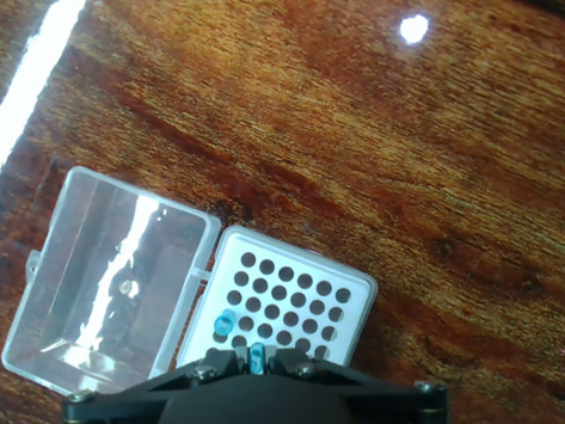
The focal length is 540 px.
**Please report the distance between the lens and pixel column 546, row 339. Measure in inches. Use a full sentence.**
Pixel column 546, row 339 is at a depth of 13.4 inches.

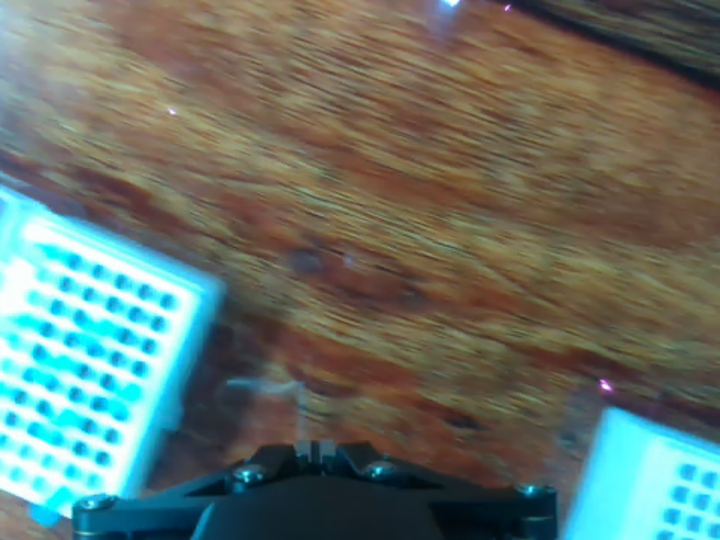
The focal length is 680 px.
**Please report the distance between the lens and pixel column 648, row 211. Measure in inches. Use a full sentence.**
Pixel column 648, row 211 is at a depth of 14.3 inches.

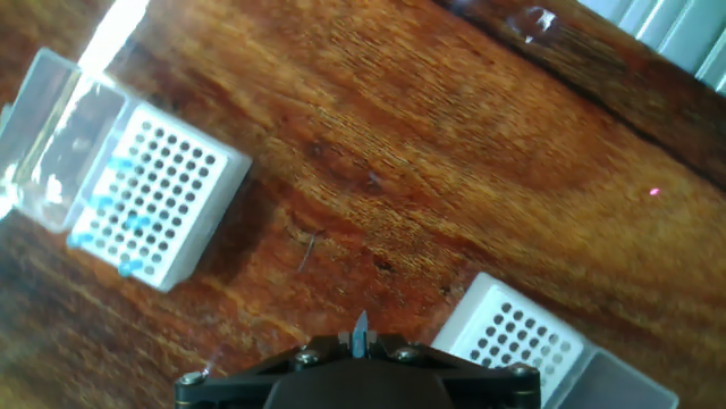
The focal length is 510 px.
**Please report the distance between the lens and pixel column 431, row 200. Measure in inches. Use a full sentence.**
Pixel column 431, row 200 is at a depth of 17.2 inches.

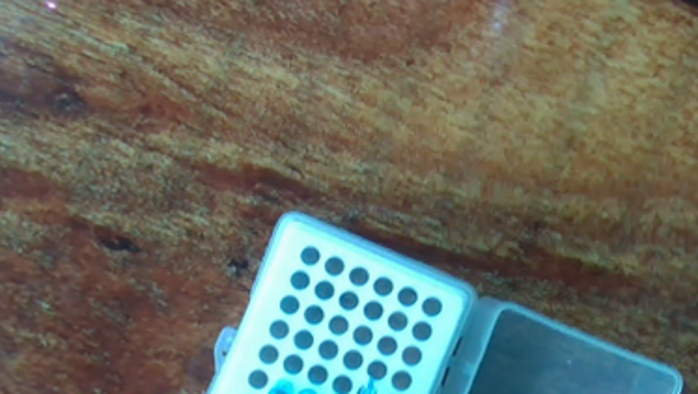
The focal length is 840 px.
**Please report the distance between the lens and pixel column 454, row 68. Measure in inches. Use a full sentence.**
Pixel column 454, row 68 is at a depth of 15.6 inches.

